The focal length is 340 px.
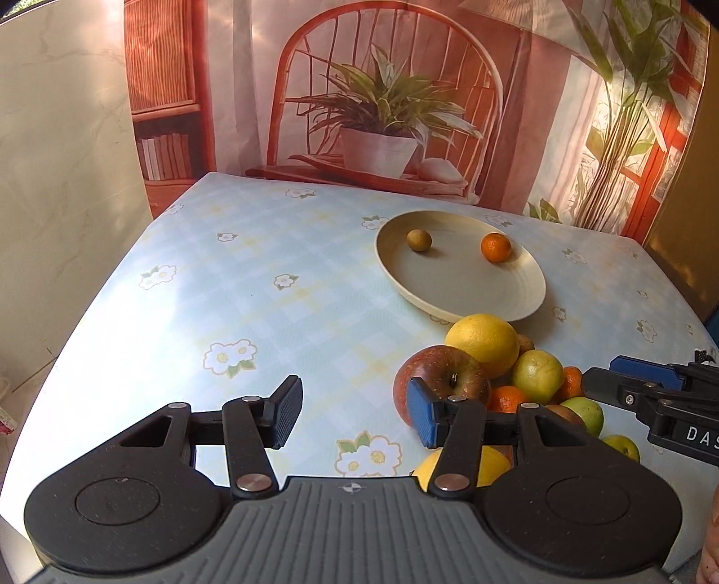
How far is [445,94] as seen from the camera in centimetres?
48.1

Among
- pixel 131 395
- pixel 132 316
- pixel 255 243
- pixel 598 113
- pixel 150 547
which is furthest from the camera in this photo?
pixel 598 113

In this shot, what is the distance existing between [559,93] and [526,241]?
0.320 metres

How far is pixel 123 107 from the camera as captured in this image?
603 mm

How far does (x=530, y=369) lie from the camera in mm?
234

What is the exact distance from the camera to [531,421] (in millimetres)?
84

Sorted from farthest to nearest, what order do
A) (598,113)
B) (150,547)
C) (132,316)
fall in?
1. (598,113)
2. (132,316)
3. (150,547)

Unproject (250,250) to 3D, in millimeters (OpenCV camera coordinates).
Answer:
(-118, -64, 375)

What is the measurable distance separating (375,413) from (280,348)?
9.8 cm

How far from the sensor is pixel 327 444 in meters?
0.225

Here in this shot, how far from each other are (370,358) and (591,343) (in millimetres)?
258

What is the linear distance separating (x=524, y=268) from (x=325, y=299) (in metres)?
0.242

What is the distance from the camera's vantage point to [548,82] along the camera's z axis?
1.417 ft

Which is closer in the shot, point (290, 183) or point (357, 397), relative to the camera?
point (357, 397)

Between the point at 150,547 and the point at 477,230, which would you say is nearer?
the point at 150,547

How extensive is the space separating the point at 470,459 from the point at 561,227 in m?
0.591

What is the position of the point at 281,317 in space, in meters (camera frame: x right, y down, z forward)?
(-0.066, 0.011, 0.307)

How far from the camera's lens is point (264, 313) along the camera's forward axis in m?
0.309

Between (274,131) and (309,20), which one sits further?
(274,131)

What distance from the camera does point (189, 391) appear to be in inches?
9.54

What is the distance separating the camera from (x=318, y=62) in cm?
46.0

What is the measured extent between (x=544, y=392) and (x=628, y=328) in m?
0.243

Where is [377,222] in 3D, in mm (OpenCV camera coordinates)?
(32, -109, 437)
